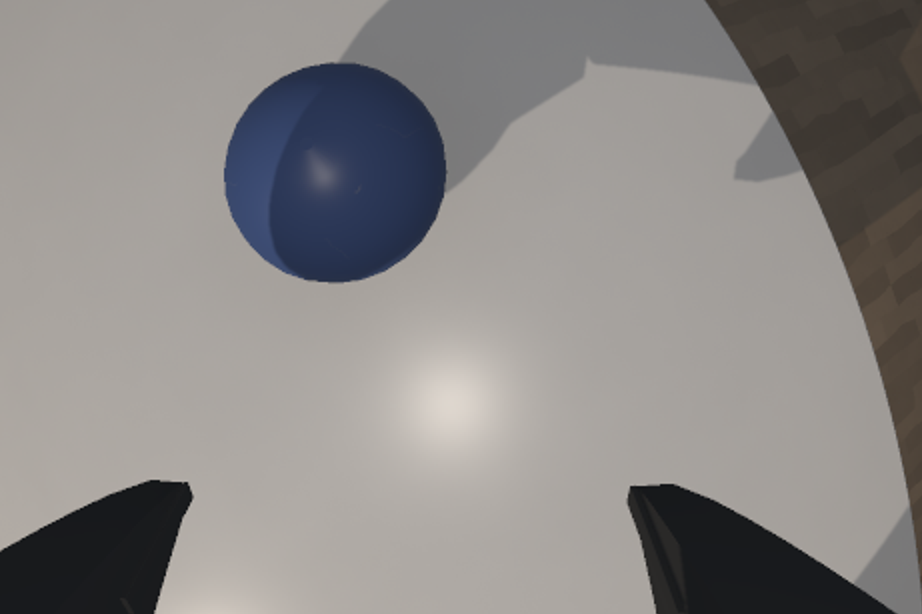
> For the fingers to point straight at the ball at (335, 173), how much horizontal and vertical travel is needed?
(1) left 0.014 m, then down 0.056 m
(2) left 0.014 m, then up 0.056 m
2
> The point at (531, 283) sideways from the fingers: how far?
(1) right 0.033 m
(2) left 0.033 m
1
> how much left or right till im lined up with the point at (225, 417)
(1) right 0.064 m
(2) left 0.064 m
2
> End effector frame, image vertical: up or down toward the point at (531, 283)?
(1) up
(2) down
1
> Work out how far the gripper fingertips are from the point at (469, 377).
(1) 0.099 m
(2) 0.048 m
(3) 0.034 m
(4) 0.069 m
4
